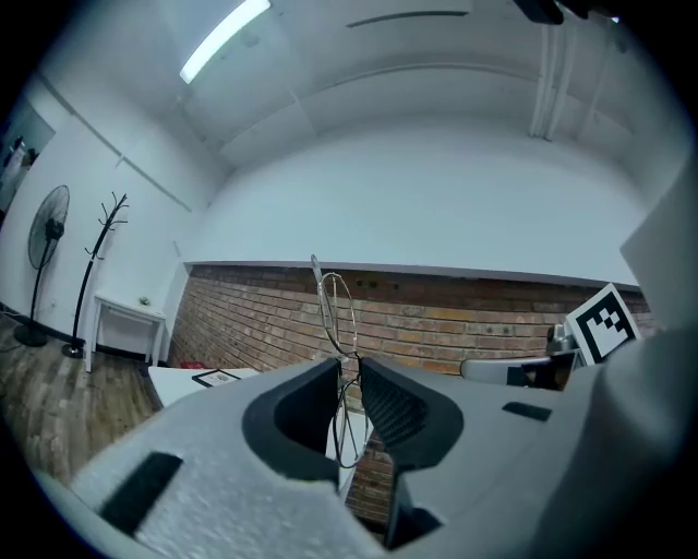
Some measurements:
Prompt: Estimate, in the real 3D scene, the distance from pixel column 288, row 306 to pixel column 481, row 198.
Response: 126.0 centimeters

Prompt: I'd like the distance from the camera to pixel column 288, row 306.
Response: 97.3 centimeters

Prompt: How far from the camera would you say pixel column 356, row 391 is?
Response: 67.1 centimeters

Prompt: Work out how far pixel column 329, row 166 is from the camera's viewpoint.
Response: 117.2 centimeters

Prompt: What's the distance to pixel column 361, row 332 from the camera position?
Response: 77.3 centimeters

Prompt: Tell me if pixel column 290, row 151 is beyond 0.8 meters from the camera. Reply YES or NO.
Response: YES

